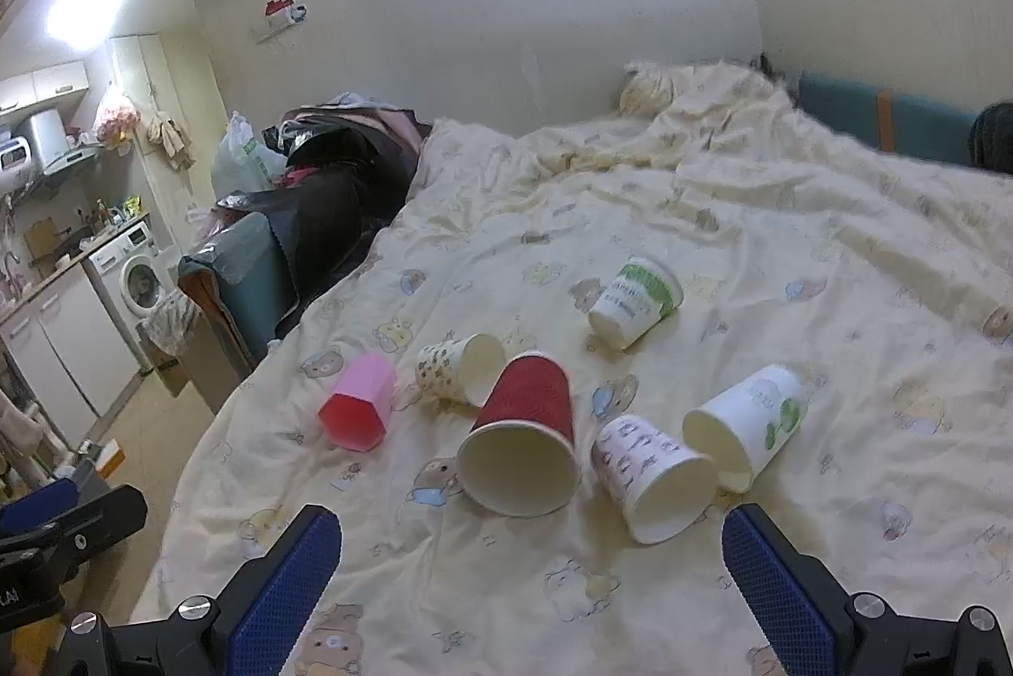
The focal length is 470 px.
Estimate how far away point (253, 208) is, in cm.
66.8
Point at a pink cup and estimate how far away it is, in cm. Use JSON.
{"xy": [353, 417], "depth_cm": 40.6}
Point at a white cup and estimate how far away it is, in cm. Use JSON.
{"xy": [661, 482], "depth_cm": 26.5}
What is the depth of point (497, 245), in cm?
69.9
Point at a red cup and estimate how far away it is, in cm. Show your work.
Pixel: (518, 465)
Edges: (480, 411), (578, 467)
Size in the image = sqrt((578 - 480)^2 + (467 - 411)^2) = 113 px
True size ≈ 7.7 cm
Distance = focal length * true size / size in the image = 470 * 7.7 / 113 = 32.0 cm
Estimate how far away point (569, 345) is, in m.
0.47
